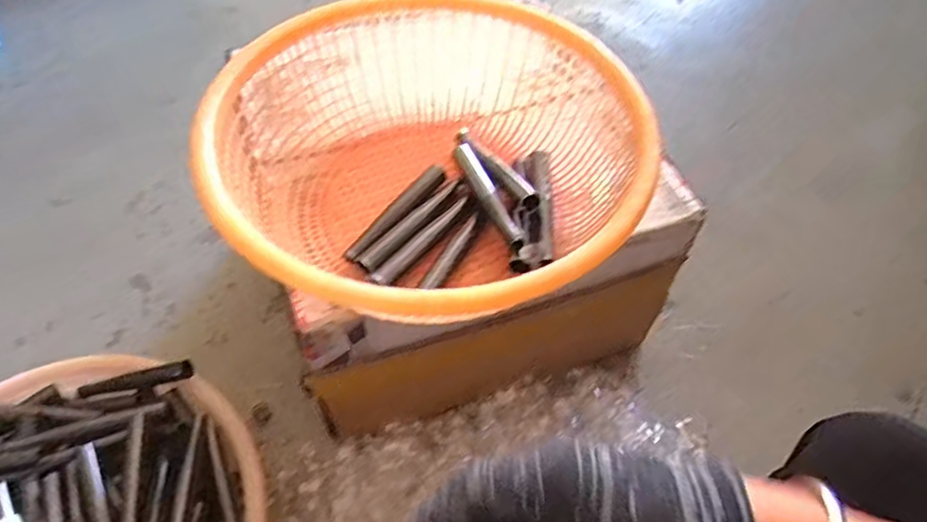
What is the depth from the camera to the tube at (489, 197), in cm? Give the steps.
Opposite edges: (457, 145), (519, 249)
Real size parallel to the image plane ≈ 12.4 cm
Apparent size = √((519 − 457)² + (249 − 145)²) = 121 px
Focal length ≈ 620 px
Depth = focal length × real size / apparent size = 620 × 12.4 / 121 = 63.5 cm
